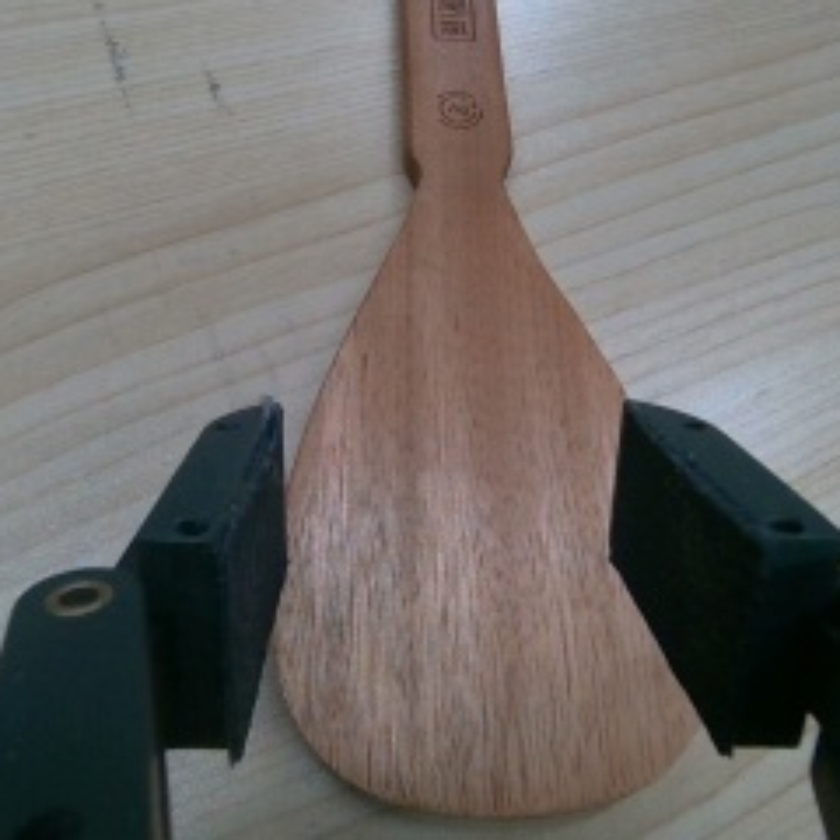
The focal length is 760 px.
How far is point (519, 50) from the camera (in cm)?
20.1
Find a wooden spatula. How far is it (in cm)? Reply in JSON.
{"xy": [488, 701], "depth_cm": 12.4}
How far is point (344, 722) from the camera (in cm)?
12.1
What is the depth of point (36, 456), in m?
0.14
